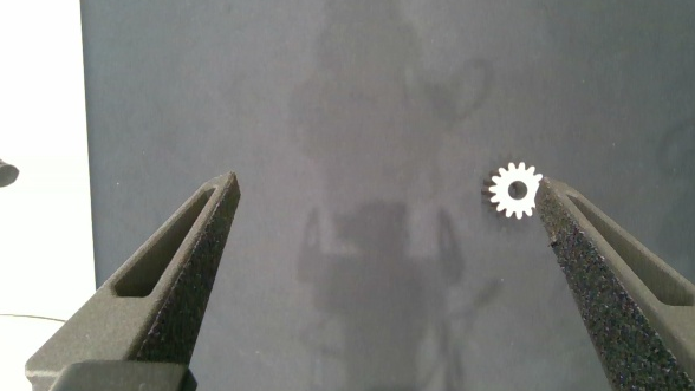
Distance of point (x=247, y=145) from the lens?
~0.33 meters.
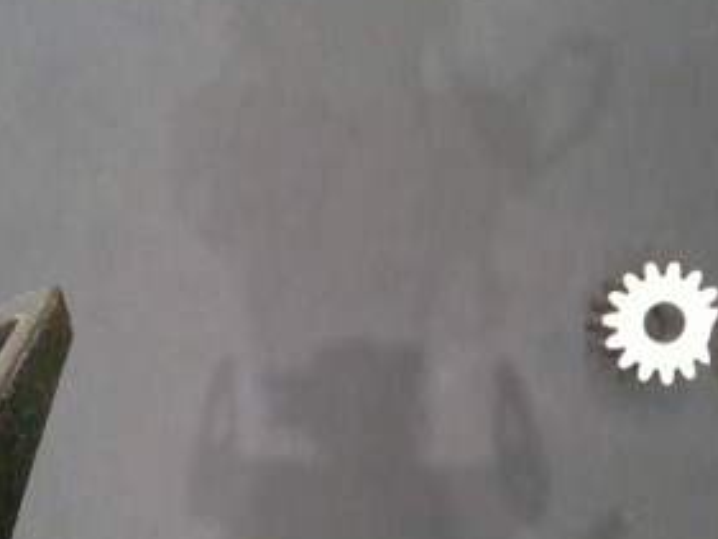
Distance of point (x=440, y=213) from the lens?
~0.32 meters.
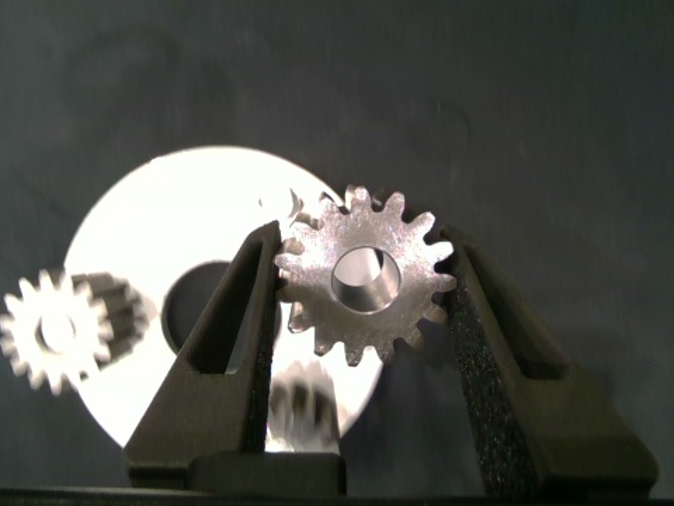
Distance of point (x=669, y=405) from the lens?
~0.20 meters.
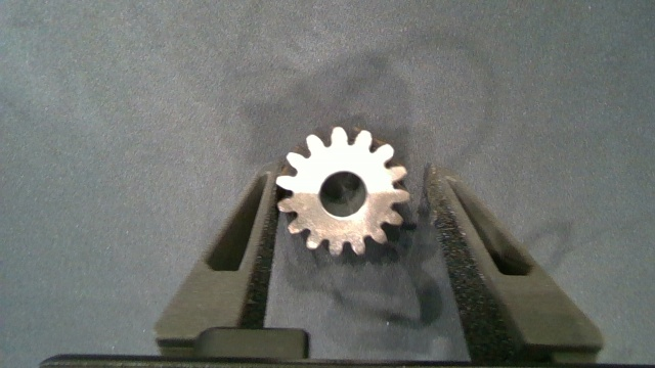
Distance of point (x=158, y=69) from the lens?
~0.12 meters.
